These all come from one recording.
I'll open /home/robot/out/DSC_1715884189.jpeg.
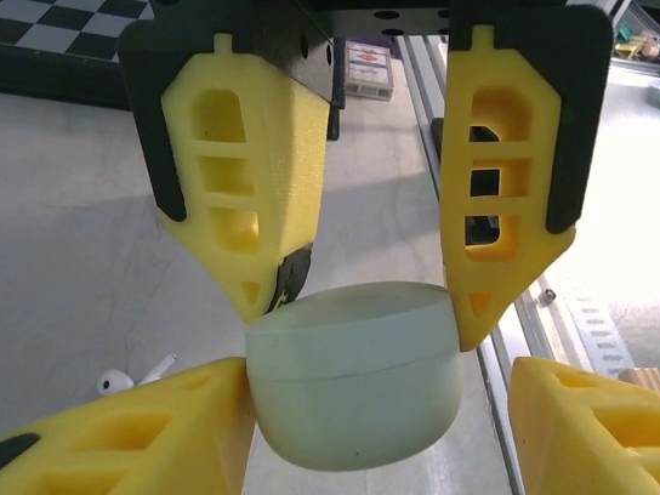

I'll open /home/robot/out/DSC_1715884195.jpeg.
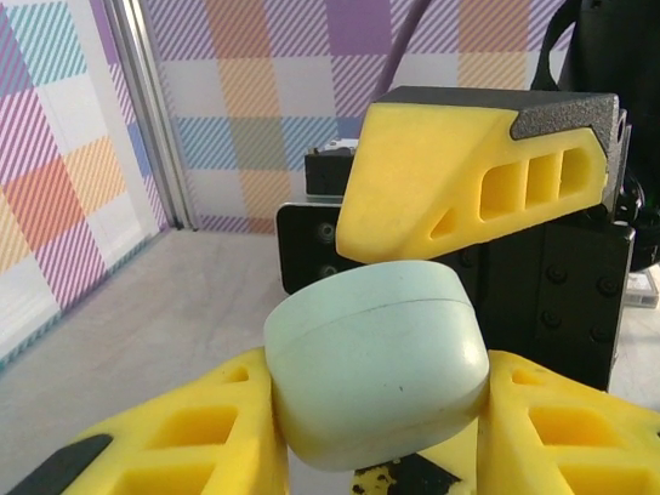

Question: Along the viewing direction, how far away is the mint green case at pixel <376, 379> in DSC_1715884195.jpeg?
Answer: About 6.9 cm

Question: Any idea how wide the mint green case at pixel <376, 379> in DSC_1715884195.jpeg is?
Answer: About 3.5 cm

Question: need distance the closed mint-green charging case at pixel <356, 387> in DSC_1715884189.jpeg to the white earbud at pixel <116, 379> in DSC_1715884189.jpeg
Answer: About 26.9 cm

